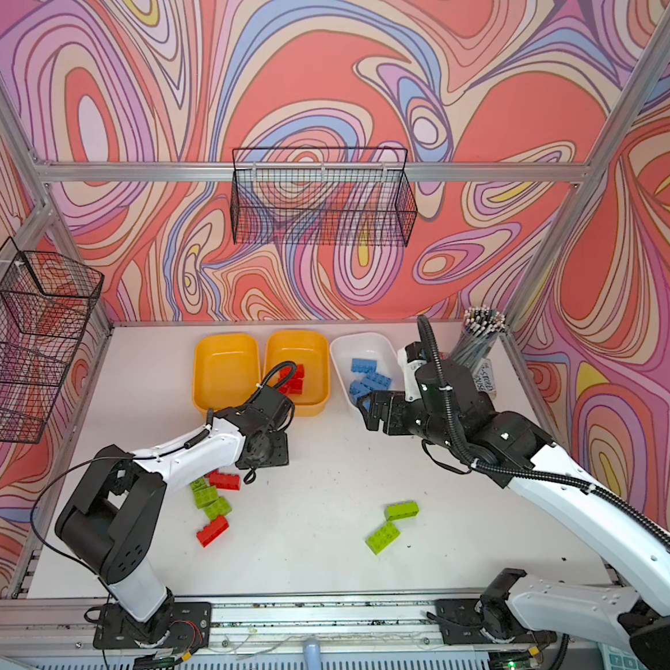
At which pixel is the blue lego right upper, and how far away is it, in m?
(358, 364), 1.109 m
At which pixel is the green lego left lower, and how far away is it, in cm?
(220, 507), 86.6 cm
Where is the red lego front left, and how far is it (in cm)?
(210, 533), 82.5 cm
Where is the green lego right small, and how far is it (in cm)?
(408, 509), 86.9 cm
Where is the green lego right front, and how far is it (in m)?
(379, 543), 0.830 m
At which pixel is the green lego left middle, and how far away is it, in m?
(202, 498), 0.882 m
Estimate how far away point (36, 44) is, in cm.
76.4
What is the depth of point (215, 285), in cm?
119.0
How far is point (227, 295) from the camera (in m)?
1.22
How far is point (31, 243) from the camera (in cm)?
86.0
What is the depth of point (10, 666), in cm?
67.9
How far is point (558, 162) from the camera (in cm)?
93.8
